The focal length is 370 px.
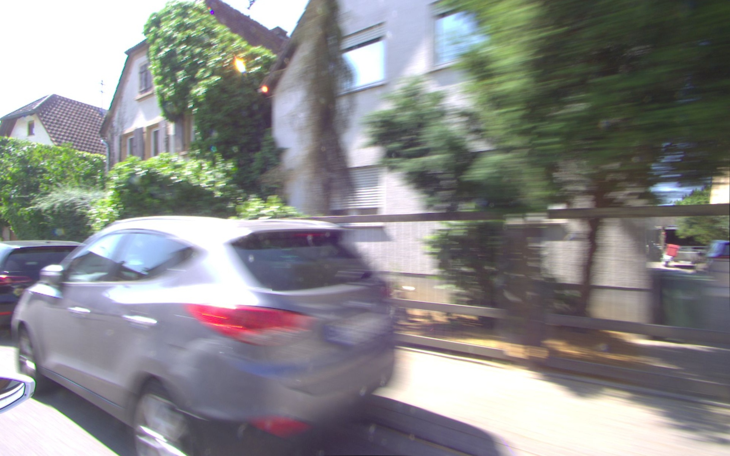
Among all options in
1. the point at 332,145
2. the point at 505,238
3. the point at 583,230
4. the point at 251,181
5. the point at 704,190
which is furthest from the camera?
the point at 251,181

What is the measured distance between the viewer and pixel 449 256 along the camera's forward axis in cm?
567

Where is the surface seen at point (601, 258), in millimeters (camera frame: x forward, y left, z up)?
(4911, -3103, -304)

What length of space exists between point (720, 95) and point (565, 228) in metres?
3.25

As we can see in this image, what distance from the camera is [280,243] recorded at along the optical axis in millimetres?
2413

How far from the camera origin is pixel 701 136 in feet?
9.09

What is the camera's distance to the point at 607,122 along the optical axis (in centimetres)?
305

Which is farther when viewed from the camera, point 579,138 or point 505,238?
point 505,238

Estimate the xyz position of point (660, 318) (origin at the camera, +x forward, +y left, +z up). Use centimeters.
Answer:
(567, -448, -122)

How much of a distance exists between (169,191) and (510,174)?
6.65 meters

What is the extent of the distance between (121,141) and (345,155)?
12.1 meters

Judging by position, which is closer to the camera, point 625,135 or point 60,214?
point 625,135

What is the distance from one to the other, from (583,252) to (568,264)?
29 cm

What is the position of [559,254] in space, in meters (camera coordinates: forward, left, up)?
(5.91, -3.07, -0.29)

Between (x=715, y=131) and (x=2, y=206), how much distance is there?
17193mm

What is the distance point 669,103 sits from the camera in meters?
2.97

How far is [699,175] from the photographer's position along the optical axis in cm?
406

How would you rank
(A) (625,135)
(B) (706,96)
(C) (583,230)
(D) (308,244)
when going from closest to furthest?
1. (D) (308,244)
2. (B) (706,96)
3. (A) (625,135)
4. (C) (583,230)

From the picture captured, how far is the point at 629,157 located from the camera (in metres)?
3.09

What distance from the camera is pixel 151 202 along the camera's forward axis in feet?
23.8

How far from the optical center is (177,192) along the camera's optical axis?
24.5 ft

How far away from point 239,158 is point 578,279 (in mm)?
8371
